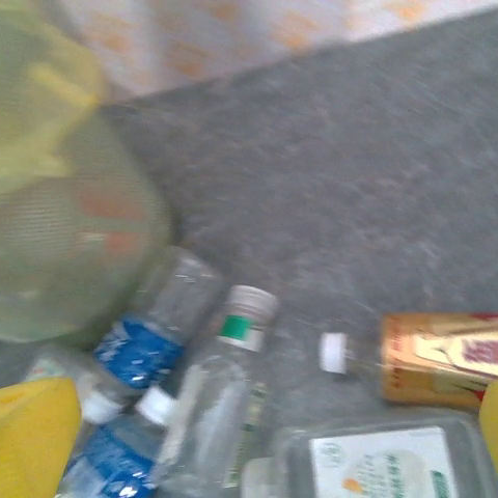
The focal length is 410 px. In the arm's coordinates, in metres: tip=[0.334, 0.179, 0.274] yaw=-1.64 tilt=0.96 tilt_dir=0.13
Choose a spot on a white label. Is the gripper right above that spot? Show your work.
White label: pixel (400, 464)
Going straight down, the gripper lands at: (363, 434)
Offset right in the picture ~ 0.022 m
Offset up in the picture ~ -0.018 m
Picture right, in the arm's axes = (cos(yaw), sin(yaw)) = (cos(-1.64), sin(-1.64)) = (-0.069, -0.998)
Picture up, in the arm's axes = (-sin(yaw), cos(yaw)) = (0.998, -0.069)
Move = offset right * picture right + offset up * picture up = 0.022 * (-0.069, -0.998) + (-0.018) * (0.998, -0.069) = (-0.019, -0.021) m
Goal = tip + move = (0.334, 0.179) + (-0.019, -0.021) = (0.315, 0.158) m
Length of the move = sqrt((-0.019)**2 + (-0.021)**2) = 0.028 m
Lined up (within 0.02 m)? 0.028 >= 0.02, so no
